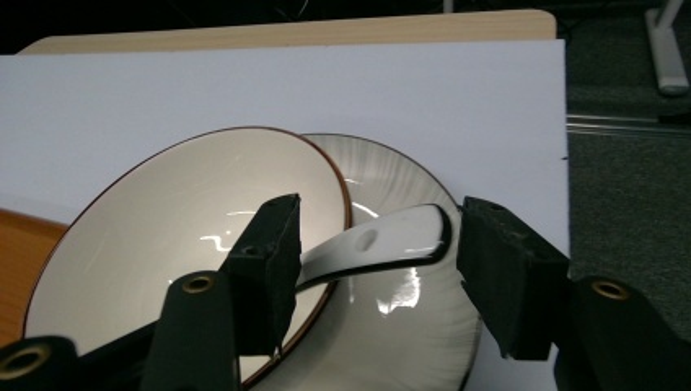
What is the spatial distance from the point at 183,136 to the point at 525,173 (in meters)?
0.258

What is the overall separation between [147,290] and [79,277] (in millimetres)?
26

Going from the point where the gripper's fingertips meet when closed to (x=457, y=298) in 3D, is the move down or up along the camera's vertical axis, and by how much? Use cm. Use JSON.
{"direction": "down", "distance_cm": 3.6}

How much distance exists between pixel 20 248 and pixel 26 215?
2.4 centimetres

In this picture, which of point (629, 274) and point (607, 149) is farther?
point (607, 149)

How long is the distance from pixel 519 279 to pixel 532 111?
0.194 meters

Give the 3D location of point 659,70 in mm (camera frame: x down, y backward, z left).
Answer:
(-424, -1198, -1069)

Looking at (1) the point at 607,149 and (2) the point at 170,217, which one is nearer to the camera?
(2) the point at 170,217

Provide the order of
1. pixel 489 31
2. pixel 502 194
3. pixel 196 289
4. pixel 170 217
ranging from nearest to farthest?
1. pixel 196 289
2. pixel 170 217
3. pixel 502 194
4. pixel 489 31

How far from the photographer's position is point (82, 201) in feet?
0.884

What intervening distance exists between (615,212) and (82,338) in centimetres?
114.5

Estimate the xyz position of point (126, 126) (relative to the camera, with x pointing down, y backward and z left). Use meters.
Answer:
(-0.064, -0.327, 0.203)

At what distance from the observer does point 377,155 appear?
195 millimetres

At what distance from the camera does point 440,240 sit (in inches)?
3.02

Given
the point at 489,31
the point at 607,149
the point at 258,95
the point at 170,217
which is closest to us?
the point at 170,217

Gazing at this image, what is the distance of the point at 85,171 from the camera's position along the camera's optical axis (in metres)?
0.294

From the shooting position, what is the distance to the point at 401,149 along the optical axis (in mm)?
230

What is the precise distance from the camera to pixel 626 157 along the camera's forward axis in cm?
103.9

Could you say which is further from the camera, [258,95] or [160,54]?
[160,54]

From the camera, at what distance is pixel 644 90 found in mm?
1191

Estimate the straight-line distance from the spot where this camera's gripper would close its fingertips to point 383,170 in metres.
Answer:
0.084

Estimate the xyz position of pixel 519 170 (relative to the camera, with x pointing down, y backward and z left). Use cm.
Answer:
(-1.4, -20.2, -9.9)

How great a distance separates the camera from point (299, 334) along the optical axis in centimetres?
8.5

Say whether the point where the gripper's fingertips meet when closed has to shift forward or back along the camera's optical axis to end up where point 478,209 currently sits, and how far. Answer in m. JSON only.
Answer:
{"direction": "back", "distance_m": 0.023}

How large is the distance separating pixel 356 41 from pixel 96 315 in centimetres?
34.0

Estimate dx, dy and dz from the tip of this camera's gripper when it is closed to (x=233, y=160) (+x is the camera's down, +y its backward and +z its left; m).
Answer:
(-0.022, -0.048, 0.059)

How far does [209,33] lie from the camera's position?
0.476 m
